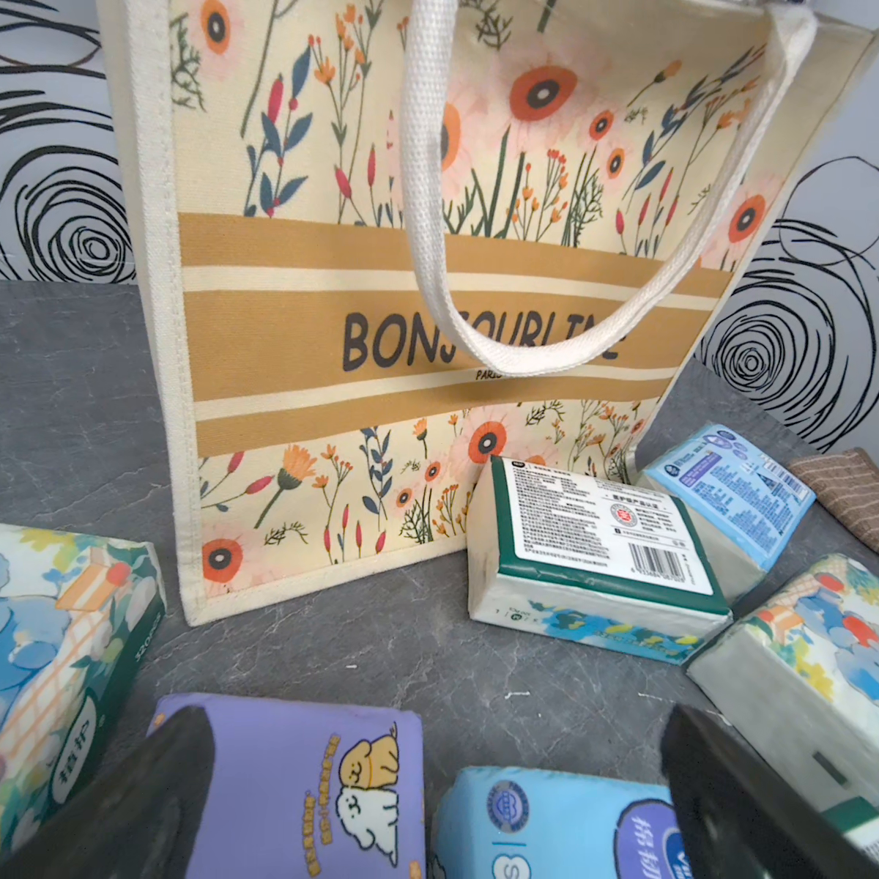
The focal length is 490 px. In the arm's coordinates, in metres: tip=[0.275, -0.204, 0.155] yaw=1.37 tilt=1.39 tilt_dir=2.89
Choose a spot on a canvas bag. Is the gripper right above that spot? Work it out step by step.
Canvas bag: pixel (632, 120)
Going straight down, the gripper lands at: (356, 872)
Gap right in the picture ≈ 0.077 m
Gap up in the picture ≈ 0.249 m
Picture right, in the arm's axes = (cos(yaw), sin(yaw)) = (cos(1.37), sin(1.37)) = (0.199, 0.980)
Picture up, in the arm's axes = (-sin(yaw), cos(yaw)) = (-0.980, 0.199)
Move = gap right × picture right + gap up × picture up = 0.077 × (0.199, 0.980) + 0.249 × (-0.980, 0.199) = (-0.229, 0.125) m
New position = tip + move = (0.275, -0.204) + (-0.229, 0.125) = (0.046, -0.079) m
Distance to move = √((-0.229)² + 0.125²) = 0.261 m
Lined up (within 0.02 m)? 0.261 ≥ 0.02, so no
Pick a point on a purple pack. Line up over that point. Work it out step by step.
Purple pack: pixel (315, 803)
Going straight down, the gripper lands at: (356, 872)
Gap right in the picture ≈ -0.017 m
Gap up in the picture ≈ 0.016 m
Picture right, in the arm's axes = (cos(yaw), sin(yaw)) = (cos(1.37), sin(1.37)) = (0.199, 0.980)
Picture up, in the arm's axes = (-sin(yaw), cos(yaw)) = (-0.980, 0.199)
Move = gap right × picture right + gap up × picture up = -0.017 × (0.199, 0.980) + 0.016 × (-0.980, 0.199) = (-0.019, -0.013) m
New position = tip + move = (0.275, -0.204) + (-0.019, -0.013) = (0.256, -0.217) m
Distance to move = √((-0.019)² + (-0.013)²) = 0.023 m
Already lined up (within 0.02 m)? 0.023 ≥ 0.02, so no
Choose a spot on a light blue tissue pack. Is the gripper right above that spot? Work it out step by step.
Light blue tissue pack: pixel (716, 471)
Going straight down, the gripper lands at: (356, 872)
Gap right in the picture ≈ 0.241 m
Gap up in the picture ≈ 0.239 m
Picture right, in the arm's axes = (cos(yaw), sin(yaw)) = (cos(1.37), sin(1.37)) = (0.199, 0.980)
Picture up, in the arm's axes = (-sin(yaw), cos(yaw)) = (-0.980, 0.199)
Move = gap right × picture right + gap up × picture up = 0.241 × (0.199, 0.980) + 0.239 × (-0.980, 0.199) = (-0.186, 0.284) m
New position = tip + move = (0.275, -0.204) + (-0.186, 0.284) = (0.089, 0.080) m
Distance to move = √((-0.186)² + 0.284²) = 0.339 m
Lined up (within 0.02 m)? 0.339 ≥ 0.02, so no
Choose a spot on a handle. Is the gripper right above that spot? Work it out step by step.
Handle: pixel (417, 111)
Going straight down, the gripper lands at: (356, 872)
Gap right in the picture ≈ -0.029 m, after correcting for the viewing angle (in raw pixels, the point is right of the landing spot)
Gap up in the picture ≈ 0.150 m
Picture right, in the arm's axes = (cos(yaw), sin(yaw)) = (cos(1.37), sin(1.37)) = (0.199, 0.980)
Picture up, in the arm's axes = (-sin(yaw), cos(yaw)) = (-0.980, 0.199)
Move = gap right × picture right + gap up × picture up = -0.029 × (0.199, 0.980) + 0.150 × (-0.980, 0.199) = (-0.153, 0.001) m
New position = tip + move = (0.275, -0.204) + (-0.153, 0.001) = (0.122, -0.203) m
Distance to move = √((-0.153)² + 0.001²) = 0.153 m
Lined up (within 0.02 m)? 0.153 ≥ 0.02, so no
